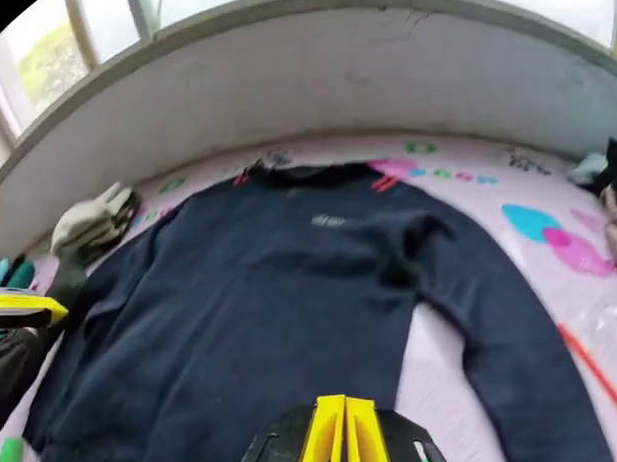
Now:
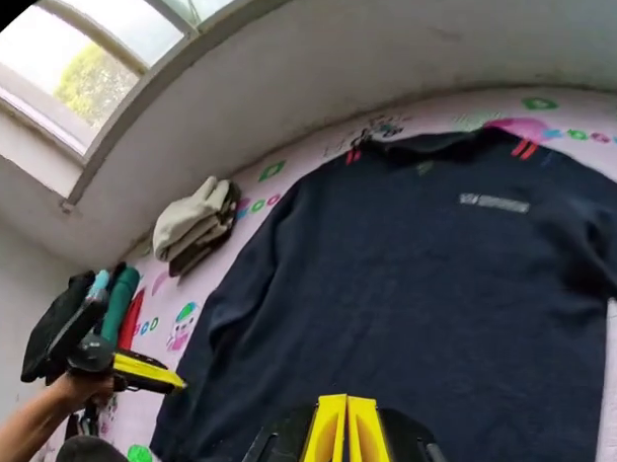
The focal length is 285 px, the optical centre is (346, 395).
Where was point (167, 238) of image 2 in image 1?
[65, 236]
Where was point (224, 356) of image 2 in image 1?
[94, 344]
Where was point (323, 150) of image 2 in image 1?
[220, 172]
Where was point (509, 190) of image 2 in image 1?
[356, 215]
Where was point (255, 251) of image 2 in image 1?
[137, 253]
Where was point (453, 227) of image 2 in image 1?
[300, 239]
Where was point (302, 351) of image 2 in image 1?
[157, 337]
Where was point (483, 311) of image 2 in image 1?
[307, 302]
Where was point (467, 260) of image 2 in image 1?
[304, 265]
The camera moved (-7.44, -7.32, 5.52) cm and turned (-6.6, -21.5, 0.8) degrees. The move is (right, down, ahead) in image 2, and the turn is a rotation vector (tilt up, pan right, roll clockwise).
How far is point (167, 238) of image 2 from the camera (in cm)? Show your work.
Same point in image 1: (65, 236)
Lens distortion: too large to triangulate
Estimated depth ≈ 58.6 cm
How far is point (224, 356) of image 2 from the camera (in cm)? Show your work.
Same point in image 1: (94, 344)
Lens distortion: too large to triangulate
Estimated depth ≈ 45.9 cm
